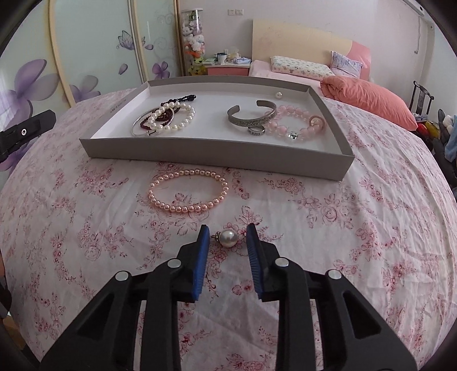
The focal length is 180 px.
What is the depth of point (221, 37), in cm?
151.6
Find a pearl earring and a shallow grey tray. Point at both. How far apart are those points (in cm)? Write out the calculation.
Pearl earring: pixel (226, 237), depth ≈ 11.7 cm
Shallow grey tray: pixel (199, 150), depth ≈ 15.6 cm
Difference in the image plane ≈ 7.2 cm
Depth difference = 15.6 − 11.7 = 3.9 cm
Distance = √(difference in the image plane² + depth difference²) = √(7.2² + 3.9²) = 8.2 cm
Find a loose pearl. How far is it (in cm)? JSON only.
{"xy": [278, 95], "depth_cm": 27.2}
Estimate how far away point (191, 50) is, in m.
1.54
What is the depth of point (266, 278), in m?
0.07
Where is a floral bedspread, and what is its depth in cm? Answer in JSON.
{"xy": [342, 228], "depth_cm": 12.6}
